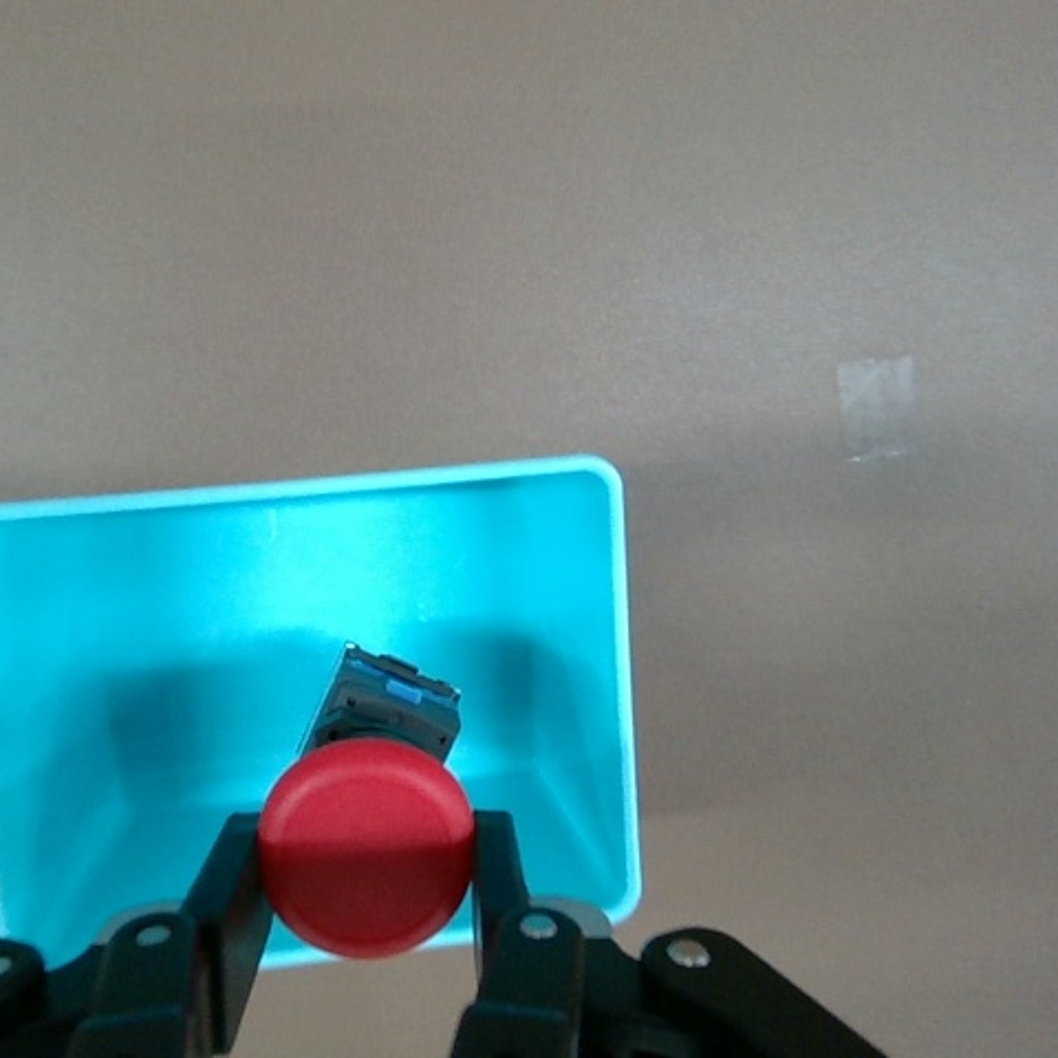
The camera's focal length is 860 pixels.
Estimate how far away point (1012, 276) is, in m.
0.26
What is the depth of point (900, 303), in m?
0.26
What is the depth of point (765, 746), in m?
0.28
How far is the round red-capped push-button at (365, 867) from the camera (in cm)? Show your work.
Physical size: about 3.9 cm
Opposite edges: (365, 739), (365, 957)
Apparent size = 957 - 739 = 218 px
Distance from the camera = focal length * physical size / apparent size = 860 * 3.9 / 218 = 15.4 cm
